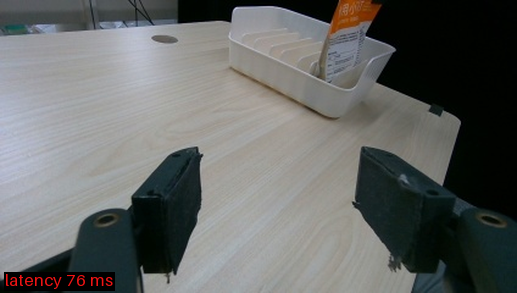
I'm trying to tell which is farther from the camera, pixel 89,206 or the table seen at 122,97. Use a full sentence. Of pixel 89,206 and the table seen at 122,97, the more distant from the viewpoint is the table seen at 122,97.
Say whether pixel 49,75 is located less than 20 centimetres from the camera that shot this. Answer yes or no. no
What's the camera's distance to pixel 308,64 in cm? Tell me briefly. The camera sees pixel 308,64 at a depth of 38.9 centimetres.
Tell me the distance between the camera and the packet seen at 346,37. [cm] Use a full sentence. The estimated depth of the packet seen at 346,37 from the camera is 34.1 centimetres.
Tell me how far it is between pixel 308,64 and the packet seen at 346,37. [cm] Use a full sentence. Going straight from pixel 308,64 to the packet seen at 346,37 covers 6.6 centimetres.
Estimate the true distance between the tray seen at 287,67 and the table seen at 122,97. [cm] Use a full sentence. The Euclidean distance from the tray seen at 287,67 to the table seen at 122,97 measures 21.9 centimetres.
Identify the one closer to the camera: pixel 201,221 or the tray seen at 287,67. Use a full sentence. Pixel 201,221 and the tray seen at 287,67 differ in depth, and the closer of them is pixel 201,221.
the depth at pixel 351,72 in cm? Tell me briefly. Measured from the camera, pixel 351,72 is 38.1 centimetres away.
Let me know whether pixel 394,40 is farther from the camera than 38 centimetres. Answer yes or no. yes
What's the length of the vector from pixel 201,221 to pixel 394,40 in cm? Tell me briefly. From pixel 201,221 to pixel 394,40 it is 94.8 centimetres.
